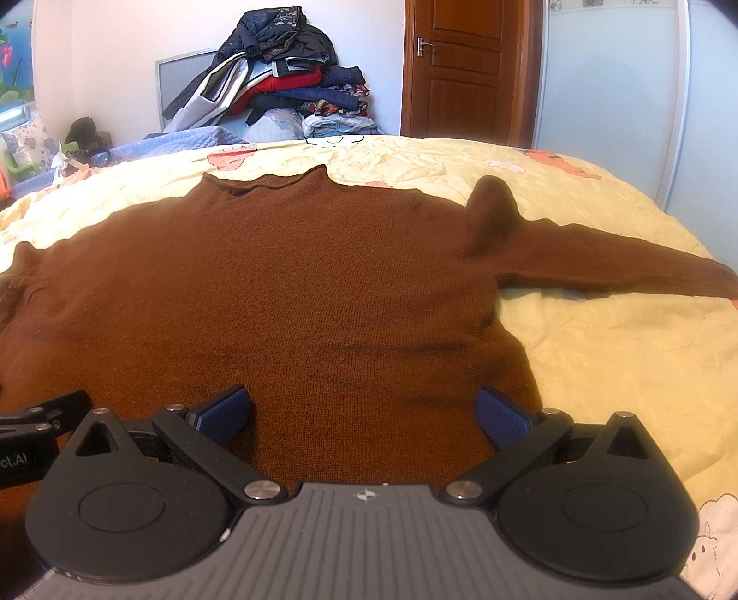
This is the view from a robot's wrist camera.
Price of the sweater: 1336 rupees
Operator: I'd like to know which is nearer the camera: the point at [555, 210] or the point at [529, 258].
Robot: The point at [529, 258]
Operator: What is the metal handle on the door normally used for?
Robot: Opening and closing the door.
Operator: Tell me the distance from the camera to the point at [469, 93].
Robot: 205.0 cm
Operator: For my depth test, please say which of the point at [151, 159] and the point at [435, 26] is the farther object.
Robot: The point at [435, 26]
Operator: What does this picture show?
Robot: A brown long-sleeved garment is spread out on a bed, with a robotic gripper in the foreground.
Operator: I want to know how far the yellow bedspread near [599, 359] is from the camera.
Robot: 15.9 cm
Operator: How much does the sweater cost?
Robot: The sweater costs 1336 rupees.
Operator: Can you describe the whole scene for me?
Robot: A black and grey gripper reaches toward a brown knit top laid out on a yellow patterned bed cover. Behind the bed there is a tall heap of clothes against a white wall. A brown door and pale sliding panels stand on the right side of the room.
